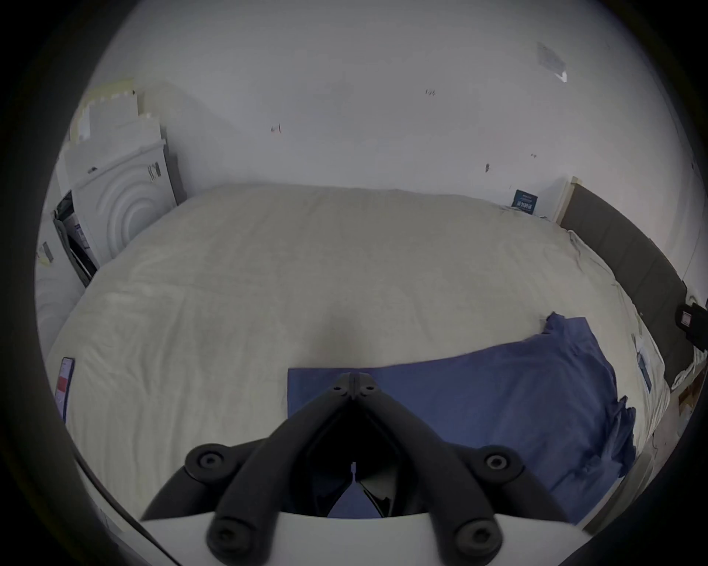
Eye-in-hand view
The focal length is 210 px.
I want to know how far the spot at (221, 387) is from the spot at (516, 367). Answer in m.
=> 0.419 meters
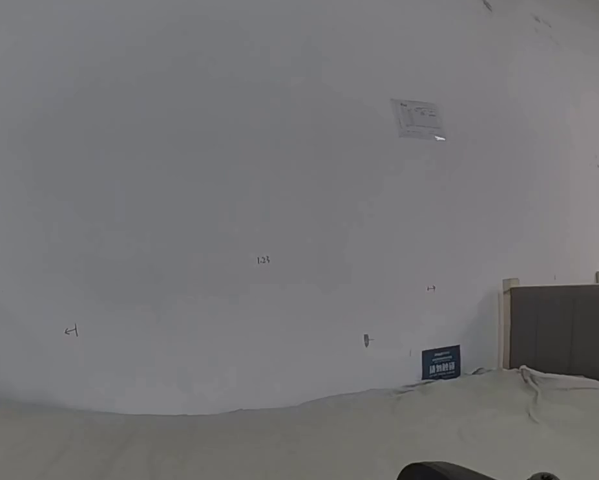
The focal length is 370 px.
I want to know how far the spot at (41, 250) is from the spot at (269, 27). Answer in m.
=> 1.199 meters
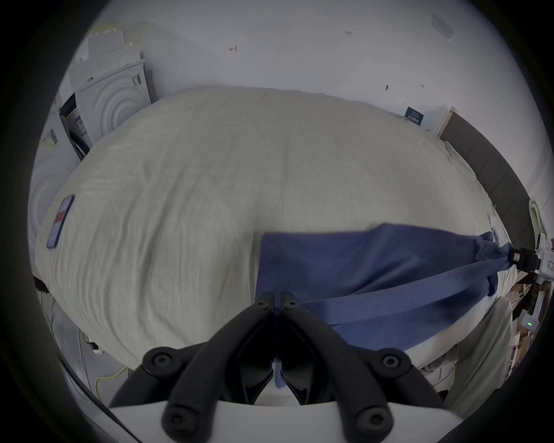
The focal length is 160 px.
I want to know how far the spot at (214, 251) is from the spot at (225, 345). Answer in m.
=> 0.146 meters
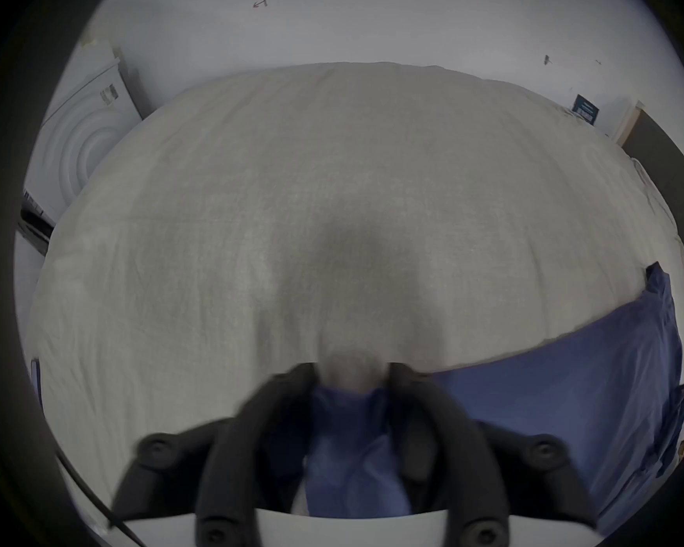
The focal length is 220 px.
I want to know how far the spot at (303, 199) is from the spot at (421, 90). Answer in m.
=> 0.343 meters
